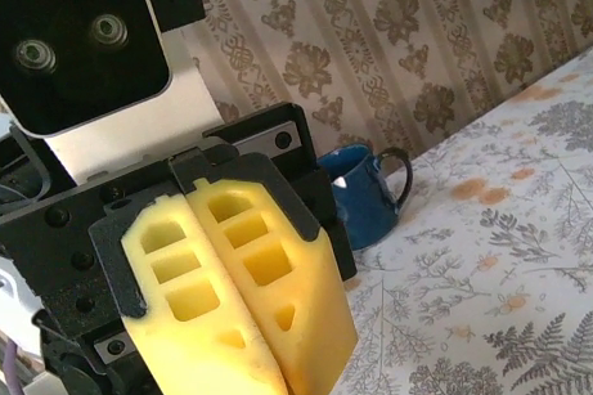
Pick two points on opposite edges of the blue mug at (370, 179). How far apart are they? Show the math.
True size ≈ 9.8 cm
Edges: (356, 144), (390, 230)
Apparent size = sqrt((390 - 356)^2 + (230 - 144)^2) = 92 px
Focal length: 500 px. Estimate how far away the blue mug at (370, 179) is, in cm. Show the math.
Depth = focal length * true size / apparent size = 500 * 9.8 / 92 = 53.3 cm
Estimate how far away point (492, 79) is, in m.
0.74
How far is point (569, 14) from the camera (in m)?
0.73
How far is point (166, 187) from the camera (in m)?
0.14
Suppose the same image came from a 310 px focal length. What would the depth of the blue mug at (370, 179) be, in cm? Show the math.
Depth = focal length * true size / apparent size = 310 * 9.8 / 92 = 33.0 cm
